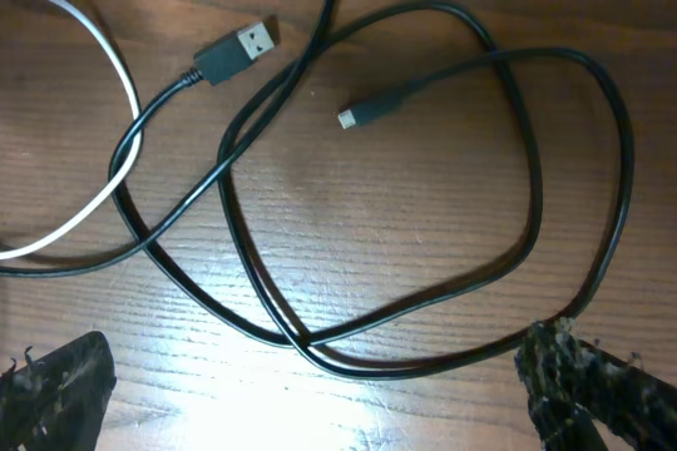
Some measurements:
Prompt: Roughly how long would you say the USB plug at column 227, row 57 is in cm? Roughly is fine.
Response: 3

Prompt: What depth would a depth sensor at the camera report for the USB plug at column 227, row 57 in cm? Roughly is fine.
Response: 18

